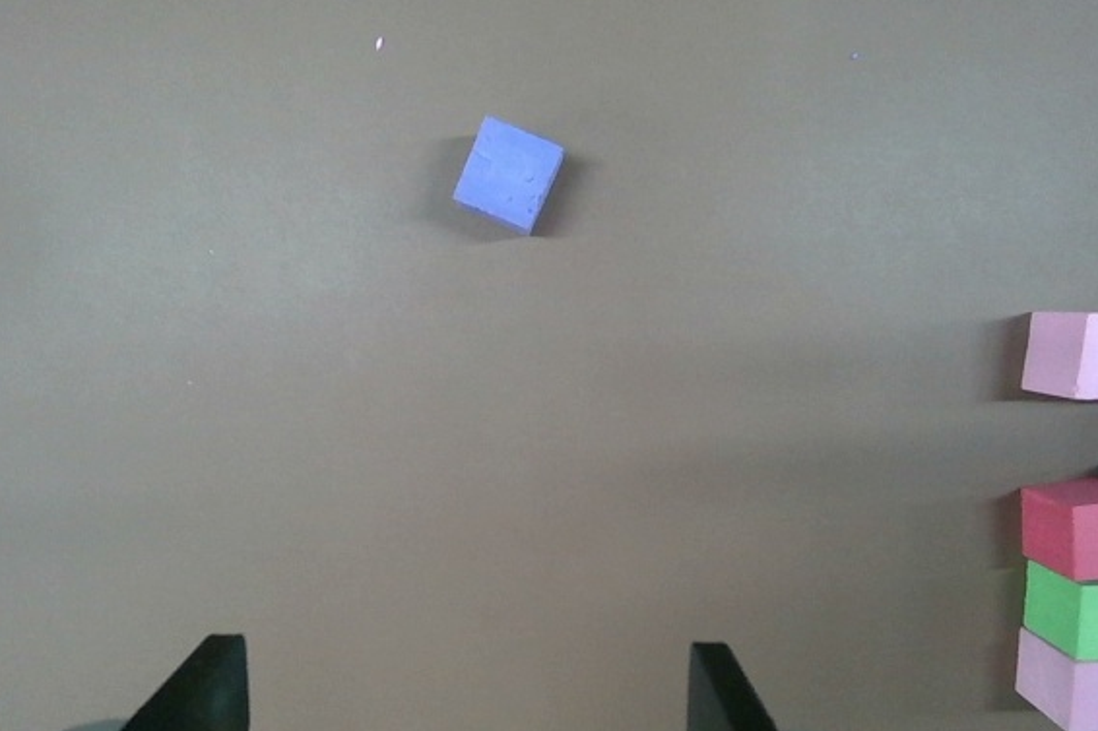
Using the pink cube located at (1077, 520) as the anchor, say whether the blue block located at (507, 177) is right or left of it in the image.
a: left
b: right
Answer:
a
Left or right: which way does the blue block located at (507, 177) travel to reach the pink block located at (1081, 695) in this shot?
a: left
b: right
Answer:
b
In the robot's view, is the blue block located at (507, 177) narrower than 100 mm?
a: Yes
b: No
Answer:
a
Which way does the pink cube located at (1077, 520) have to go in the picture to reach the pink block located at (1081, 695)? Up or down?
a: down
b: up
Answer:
a
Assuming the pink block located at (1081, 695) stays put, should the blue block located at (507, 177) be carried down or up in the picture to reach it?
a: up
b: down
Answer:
b
